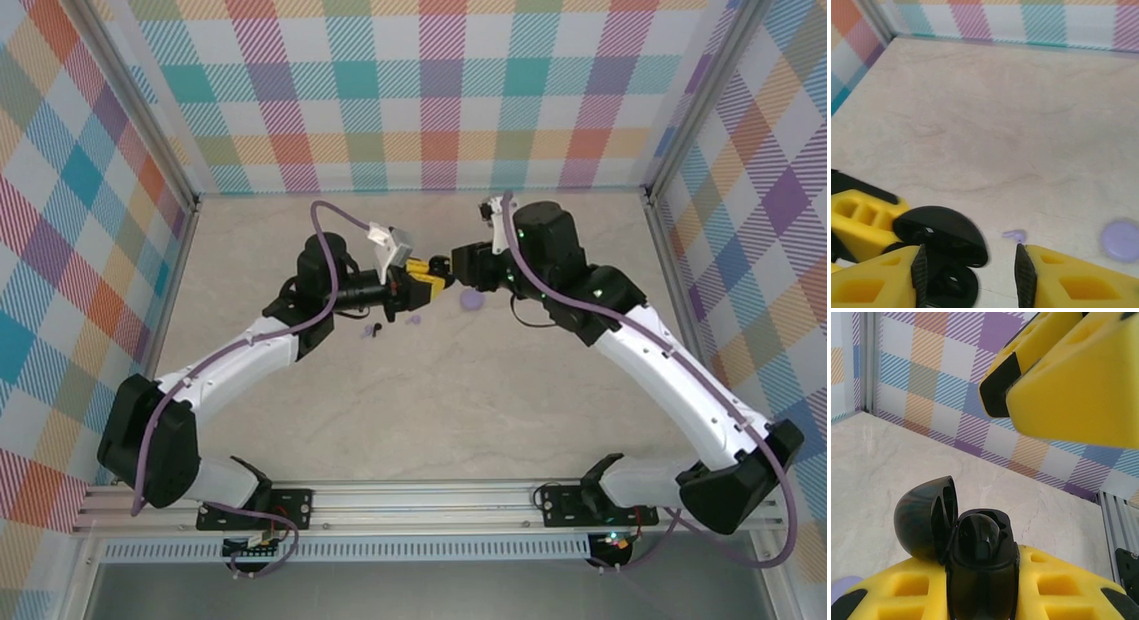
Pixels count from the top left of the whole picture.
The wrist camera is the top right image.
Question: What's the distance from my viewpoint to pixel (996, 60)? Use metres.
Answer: 0.624 m

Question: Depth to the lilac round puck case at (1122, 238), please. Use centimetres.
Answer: 36.5 cm

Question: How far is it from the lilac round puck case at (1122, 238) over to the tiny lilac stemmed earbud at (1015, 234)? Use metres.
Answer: 0.136 m

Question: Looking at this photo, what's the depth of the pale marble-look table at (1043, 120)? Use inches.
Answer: 20.1 in

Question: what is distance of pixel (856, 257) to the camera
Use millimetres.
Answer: 155 mm

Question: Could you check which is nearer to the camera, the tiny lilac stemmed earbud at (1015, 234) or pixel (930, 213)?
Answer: Pixel (930, 213)

